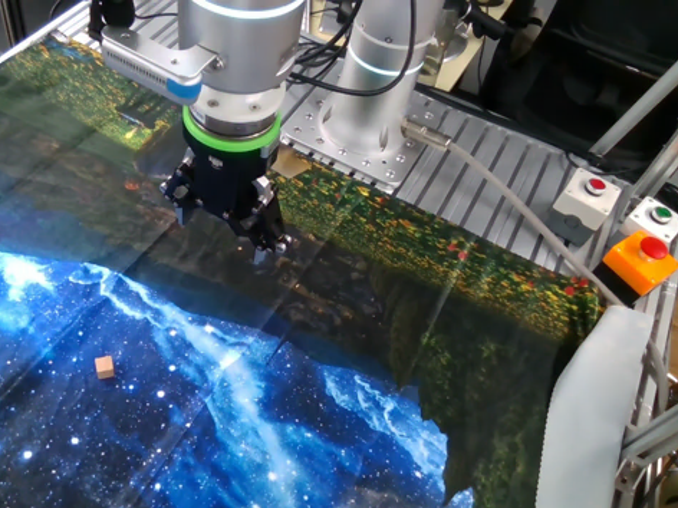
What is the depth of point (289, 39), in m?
0.496
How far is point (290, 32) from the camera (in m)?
0.493
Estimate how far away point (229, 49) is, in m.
0.484
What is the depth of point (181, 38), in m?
0.510
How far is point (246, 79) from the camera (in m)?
0.506
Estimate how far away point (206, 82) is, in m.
0.516
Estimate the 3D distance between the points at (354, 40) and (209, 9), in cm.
61.1
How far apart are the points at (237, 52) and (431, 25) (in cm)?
58.4
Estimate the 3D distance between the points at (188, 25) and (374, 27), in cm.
55.6
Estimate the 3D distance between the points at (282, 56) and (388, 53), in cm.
53.8
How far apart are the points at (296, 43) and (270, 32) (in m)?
0.039
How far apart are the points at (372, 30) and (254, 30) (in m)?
0.550
